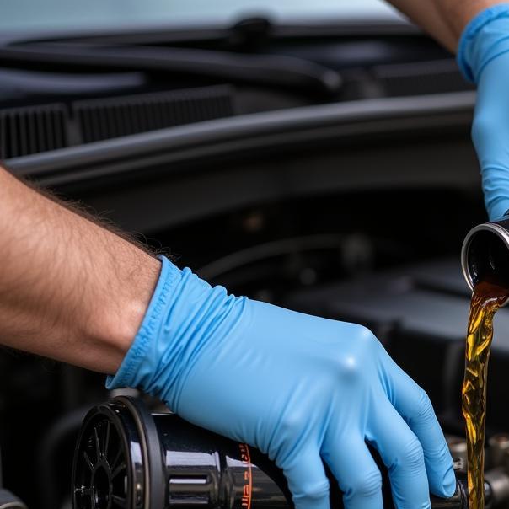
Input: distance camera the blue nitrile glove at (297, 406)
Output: 88cm.
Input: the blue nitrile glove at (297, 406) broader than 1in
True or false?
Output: True.
